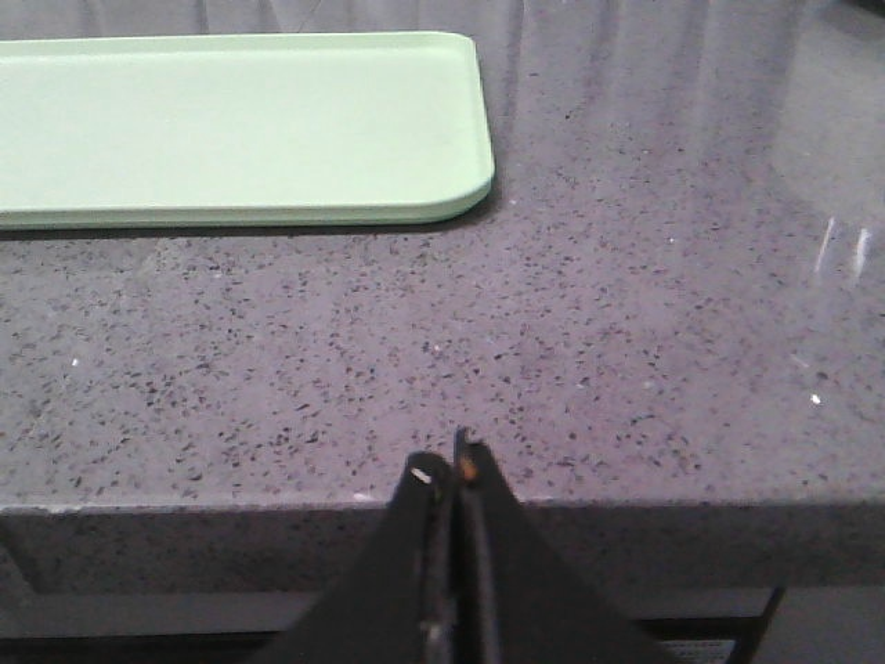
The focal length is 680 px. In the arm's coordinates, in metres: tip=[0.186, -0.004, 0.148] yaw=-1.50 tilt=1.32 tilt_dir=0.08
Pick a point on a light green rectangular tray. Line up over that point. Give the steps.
Light green rectangular tray: at (235, 130)
Where the gripper would land: (467, 647)
Gap right in the picture: about -0.112 m
Gap up in the picture: about 0.275 m
Picture right, in the arm's axes = (cos(yaw), sin(yaw)) = (cos(-1.50), sin(-1.50)) = (0.071, -0.997)
Picture up, in the arm's axes = (-sin(yaw), cos(yaw)) = (0.997, 0.071)
Move = gap right * picture right + gap up * picture up = -0.112 * (0.071, -0.997) + 0.275 * (0.997, 0.071) = (0.266, 0.131) m
Goal = tip + move = (0.186, -0.004) + (0.266, 0.131) = (0.452, 0.127) m
Distance to move = sqrt(0.266^2 + 0.131^2) = 0.297 m
Lined up before moving (within 0.02 m)? 0.297 >= 0.02, so no
